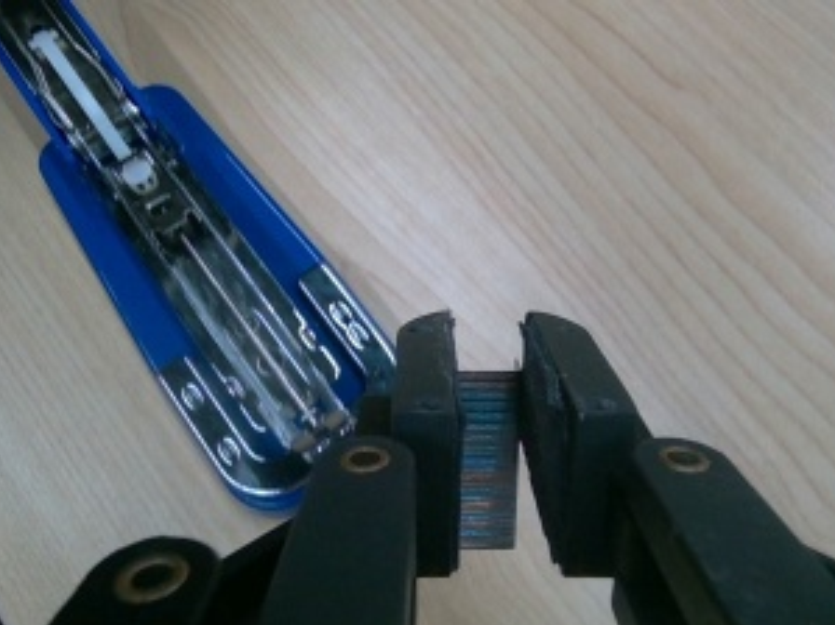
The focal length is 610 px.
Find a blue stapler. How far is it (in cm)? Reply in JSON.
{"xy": [266, 350], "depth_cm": 15.0}
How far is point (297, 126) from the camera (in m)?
0.20
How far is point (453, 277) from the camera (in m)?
0.18
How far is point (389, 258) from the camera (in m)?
0.19
